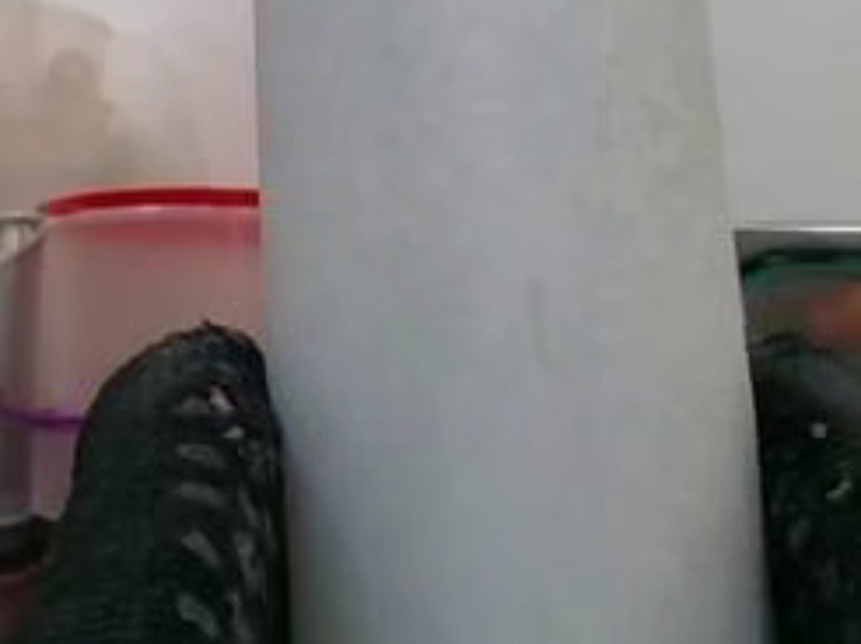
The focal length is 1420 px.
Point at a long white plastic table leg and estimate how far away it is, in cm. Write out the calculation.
Location: (488, 183)
Endpoints: (269, 334), (738, 318)
Apparent size = sqrt((738 - 269)^2 + (334 - 318)^2) = 469 px
Actual size ≈ 2.8 cm
Distance from the camera = focal length * actual size / apparent size = 1420 * 2.8 / 469 = 8.5 cm
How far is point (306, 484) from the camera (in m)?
0.083
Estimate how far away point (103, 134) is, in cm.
96.9
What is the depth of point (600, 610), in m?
0.076
